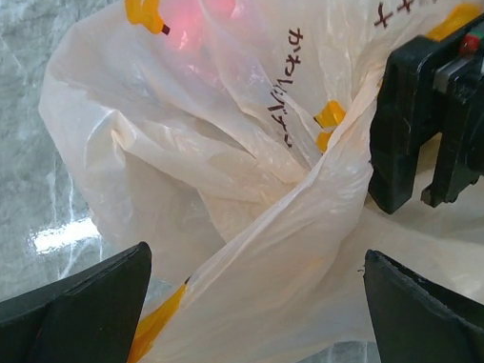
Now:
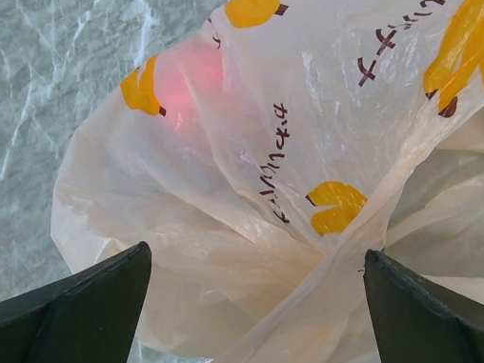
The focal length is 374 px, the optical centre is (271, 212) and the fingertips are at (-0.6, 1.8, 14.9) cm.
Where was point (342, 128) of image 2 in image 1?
[354, 61]
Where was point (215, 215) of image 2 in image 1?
[218, 124]
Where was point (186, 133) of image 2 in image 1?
[190, 53]
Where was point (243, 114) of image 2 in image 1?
[253, 40]
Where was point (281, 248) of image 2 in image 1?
[282, 168]
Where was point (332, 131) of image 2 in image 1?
[344, 64]
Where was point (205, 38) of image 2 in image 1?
out of view
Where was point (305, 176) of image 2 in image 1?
[310, 105]
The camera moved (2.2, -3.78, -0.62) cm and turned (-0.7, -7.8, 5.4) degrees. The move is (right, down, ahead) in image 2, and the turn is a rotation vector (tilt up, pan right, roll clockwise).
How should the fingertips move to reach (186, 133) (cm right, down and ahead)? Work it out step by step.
Same point in image 1: (190, 53)
Lens distortion: small
Corrected for the turn = (190, 53) rotated by (0.7, 7.8, -5.4) degrees = (227, 57)
Parallax in y = 57 - 133 = -76 px
Pixels from centre = 57 - 212 = -155 px
Depth = (focal length * move down - pixels from centre * move ahead) / parallax = (374 * (-3.78) - (-155) * (-0.62)) / (-76) = (-1413.72 - 96.1) / (-76) = -1509.82 / (-76) = 19.9 cm
Right of the camera = (x - centre x) * depth / focal length = (186 - 271) * 19.9 / 374 = -4.5 cm
Down from the camera = (y - centre y) * depth / focal length = (133 - 212) * 19.9 / 374 = -4.2 cm
From the fingertips = (right, down, depth) - fingertips = (-4.5, -4.2, 19.9) - (-0.6, 1.8, 14.9) = (-3.9, -6.0, 5.0) cm
If I closed now, would that point be between the fingertips? no
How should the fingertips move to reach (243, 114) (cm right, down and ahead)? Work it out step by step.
Same point in image 1: (253, 40)
Lens distortion: small
Corrected for the turn = (253, 40) rotated by (0.7, 7.8, -5.4) degrees = (288, 35)
Parallax in y = 35 - 114 = -79 px
Pixels from centre = 35 - 212 = -177 px
Depth = (focal length * move down - pixels from centre * move ahead) / parallax = (374 * (-3.78) - (-177) * (-0.62)) / (-79) = (-1413.72 - 109.74) / (-79) = -1523.46 / (-79) = 19.3 cm
Right of the camera = (x - centre x) * depth / focal length = (243 - 271) * 19.3 / 374 = -1.4 cm
Down from the camera = (y - centre y) * depth / focal length = (114 - 212) * 19.3 / 374 = -5.1 cm
From the fingertips = (right, down, depth) - fingertips = (-1.4, -5.1, 19.3) - (-0.6, 1.8, 14.9) = (-0.8, -6.9, 4.4) cm
If I closed now, would that point be between the fingertips? no
